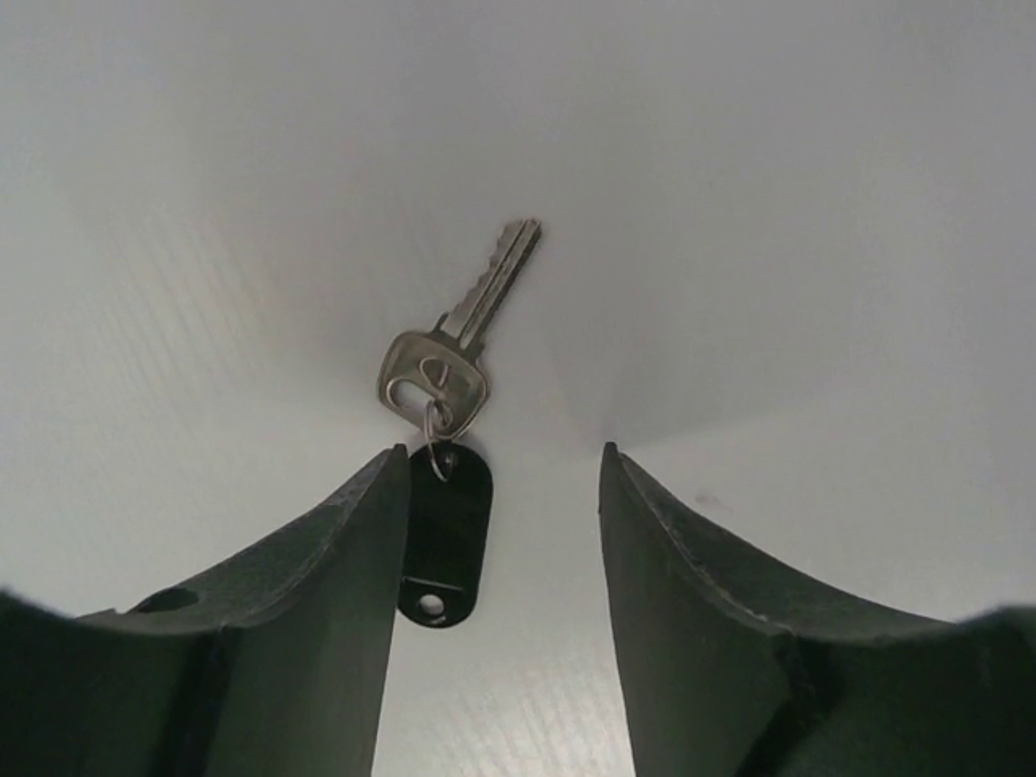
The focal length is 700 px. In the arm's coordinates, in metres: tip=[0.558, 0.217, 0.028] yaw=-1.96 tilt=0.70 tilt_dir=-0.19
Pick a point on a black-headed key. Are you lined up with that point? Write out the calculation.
Black-headed key: at (445, 517)
Going straight down, the gripper lands at: (511, 449)
Offset right in the picture ≈ -0.016 m
Offset up in the picture ≈ -0.017 m
Picture right, in the arm's axes = (cos(yaw), sin(yaw)) = (cos(-1.96), sin(-1.96)) = (-0.379, -0.925)
Picture up, in the arm's axes = (-sin(yaw), cos(yaw)) = (0.925, -0.379)
Move = offset right × picture right + offset up × picture up = -0.016 × (-0.379, -0.925) + (-0.017) × (0.925, -0.379) = (-0.010, 0.021) m
New position = tip + move = (0.558, 0.217) + (-0.010, 0.021) = (0.548, 0.238) m
Distance to move = √((-0.010)² + 0.021²) = 0.023 m
Lined up (within 0.02 m)? 0.023 ≥ 0.02, so no
